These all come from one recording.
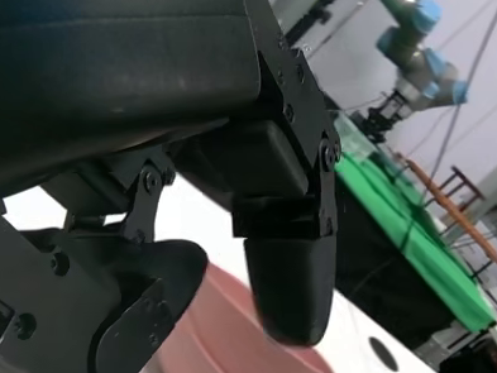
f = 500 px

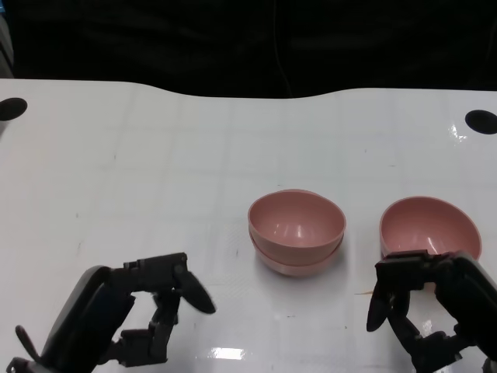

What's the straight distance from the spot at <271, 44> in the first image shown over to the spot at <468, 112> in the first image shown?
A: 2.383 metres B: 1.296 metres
A

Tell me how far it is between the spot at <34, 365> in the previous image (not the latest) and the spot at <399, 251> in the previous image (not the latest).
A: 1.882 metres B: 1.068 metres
B

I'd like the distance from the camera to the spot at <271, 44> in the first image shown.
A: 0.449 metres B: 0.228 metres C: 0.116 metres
C

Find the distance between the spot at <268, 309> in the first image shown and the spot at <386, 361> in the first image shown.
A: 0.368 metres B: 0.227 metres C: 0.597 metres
C

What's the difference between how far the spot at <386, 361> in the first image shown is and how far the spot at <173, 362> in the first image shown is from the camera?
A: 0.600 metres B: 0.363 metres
B

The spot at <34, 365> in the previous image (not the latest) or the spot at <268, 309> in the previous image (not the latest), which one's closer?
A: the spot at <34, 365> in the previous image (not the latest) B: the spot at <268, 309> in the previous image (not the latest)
A

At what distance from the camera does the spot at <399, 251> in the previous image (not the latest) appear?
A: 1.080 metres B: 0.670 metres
A

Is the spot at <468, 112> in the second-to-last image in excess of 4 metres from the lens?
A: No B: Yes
A

